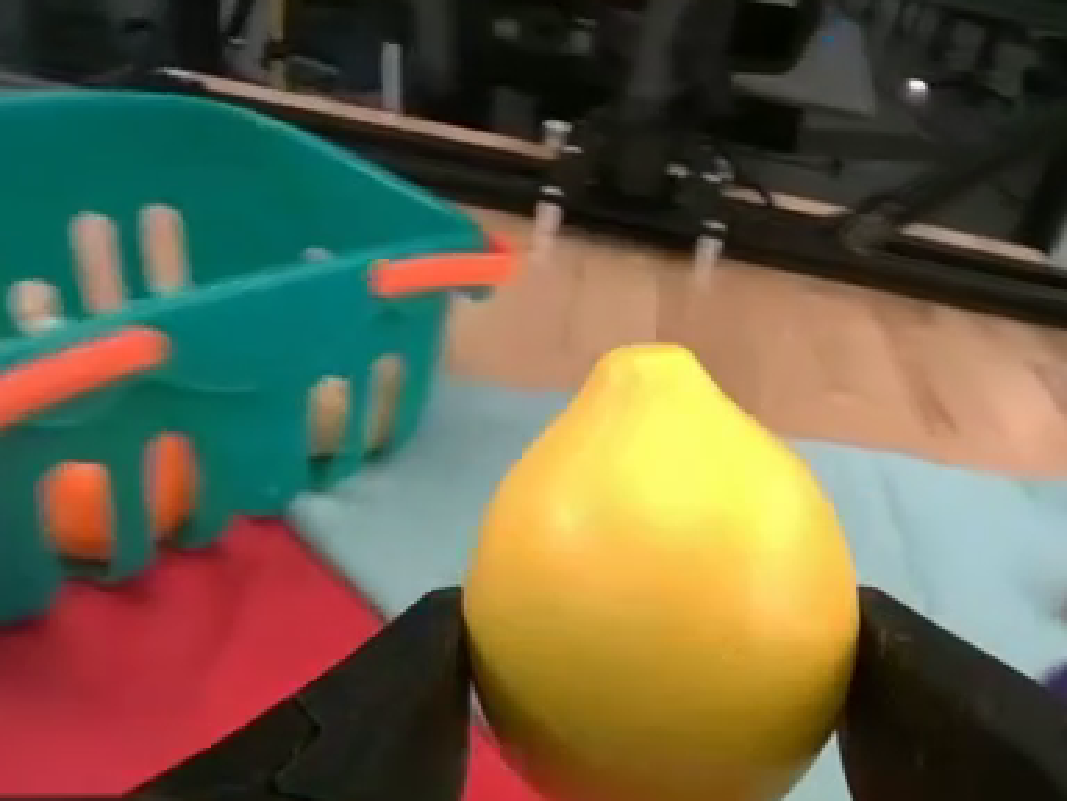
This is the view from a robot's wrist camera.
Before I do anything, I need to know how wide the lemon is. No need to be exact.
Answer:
approximately 0.04 m
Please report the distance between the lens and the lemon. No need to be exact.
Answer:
approximately 0.08 m
